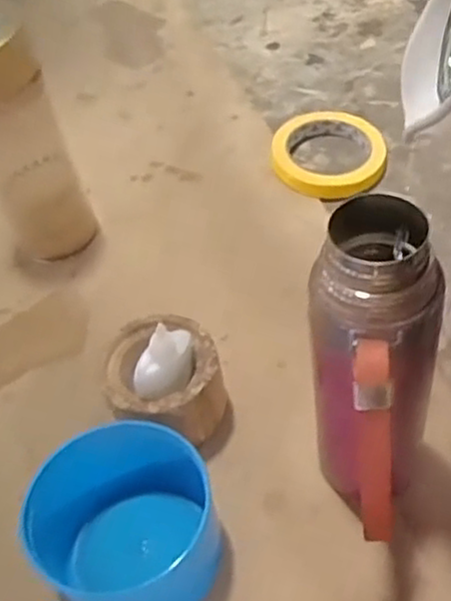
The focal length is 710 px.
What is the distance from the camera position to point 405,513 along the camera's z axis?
17.54 inches

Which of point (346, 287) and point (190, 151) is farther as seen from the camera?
point (190, 151)

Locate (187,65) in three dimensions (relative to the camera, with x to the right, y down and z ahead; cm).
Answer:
(-3.8, -24.3, 76.9)

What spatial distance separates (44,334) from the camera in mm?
576

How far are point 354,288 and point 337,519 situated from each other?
19.5cm

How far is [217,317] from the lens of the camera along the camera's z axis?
1.853 ft

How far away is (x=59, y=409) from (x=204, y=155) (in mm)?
284

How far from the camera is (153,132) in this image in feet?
2.351

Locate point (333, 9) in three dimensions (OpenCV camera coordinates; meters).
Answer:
(0.123, -0.325, 0.818)

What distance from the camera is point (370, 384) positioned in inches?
12.50

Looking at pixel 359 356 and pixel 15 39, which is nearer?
pixel 359 356

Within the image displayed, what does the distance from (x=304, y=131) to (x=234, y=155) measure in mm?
71

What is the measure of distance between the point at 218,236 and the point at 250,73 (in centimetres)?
23.4

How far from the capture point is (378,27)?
0.785 meters

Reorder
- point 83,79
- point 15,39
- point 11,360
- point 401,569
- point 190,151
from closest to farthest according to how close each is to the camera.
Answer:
1. point 401,569
2. point 15,39
3. point 11,360
4. point 190,151
5. point 83,79

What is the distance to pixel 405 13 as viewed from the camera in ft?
2.600

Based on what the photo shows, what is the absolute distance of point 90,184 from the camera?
671 millimetres

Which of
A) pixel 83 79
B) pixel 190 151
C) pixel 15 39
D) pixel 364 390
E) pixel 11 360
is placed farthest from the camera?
pixel 83 79

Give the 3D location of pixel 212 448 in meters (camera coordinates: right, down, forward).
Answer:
(-0.009, 0.106, 0.503)

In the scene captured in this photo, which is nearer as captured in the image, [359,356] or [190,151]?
[359,356]

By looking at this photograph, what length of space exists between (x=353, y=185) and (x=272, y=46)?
24.5 centimetres

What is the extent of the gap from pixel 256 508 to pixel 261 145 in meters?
0.362

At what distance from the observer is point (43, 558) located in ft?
1.328
